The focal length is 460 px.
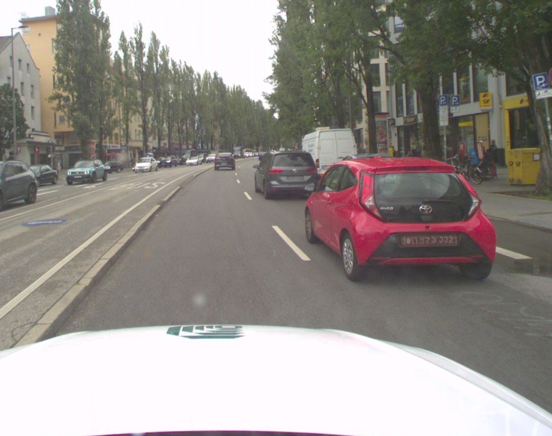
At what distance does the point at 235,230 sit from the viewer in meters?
9.18

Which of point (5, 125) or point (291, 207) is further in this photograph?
point (5, 125)

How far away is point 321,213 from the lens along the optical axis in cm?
703

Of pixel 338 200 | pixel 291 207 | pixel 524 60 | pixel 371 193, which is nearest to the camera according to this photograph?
pixel 371 193

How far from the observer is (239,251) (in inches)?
284

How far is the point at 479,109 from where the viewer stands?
3271 cm

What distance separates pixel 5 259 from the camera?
598cm

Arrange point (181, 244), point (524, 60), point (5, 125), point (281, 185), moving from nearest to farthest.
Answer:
point (181, 244), point (281, 185), point (524, 60), point (5, 125)

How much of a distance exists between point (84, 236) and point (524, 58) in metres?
14.8

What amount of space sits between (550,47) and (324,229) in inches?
441

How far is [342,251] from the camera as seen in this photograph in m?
6.11

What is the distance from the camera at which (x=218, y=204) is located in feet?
45.4

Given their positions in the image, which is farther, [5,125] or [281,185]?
[5,125]

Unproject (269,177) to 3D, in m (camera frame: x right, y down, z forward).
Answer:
(-0.32, -1.29, 15.00)

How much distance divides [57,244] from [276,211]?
634 centimetres

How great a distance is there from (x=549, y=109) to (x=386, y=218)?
34.7 ft

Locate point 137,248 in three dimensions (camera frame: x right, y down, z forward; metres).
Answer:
(-2.30, 0.50, 7.41)

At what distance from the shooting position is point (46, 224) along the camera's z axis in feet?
30.6

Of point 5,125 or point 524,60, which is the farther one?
point 5,125

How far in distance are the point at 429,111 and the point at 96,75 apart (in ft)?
152

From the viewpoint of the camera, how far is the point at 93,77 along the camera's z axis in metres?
55.4

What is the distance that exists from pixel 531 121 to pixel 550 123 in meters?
2.30

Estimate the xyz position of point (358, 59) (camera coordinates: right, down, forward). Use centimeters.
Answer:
(499, -986, 2926)
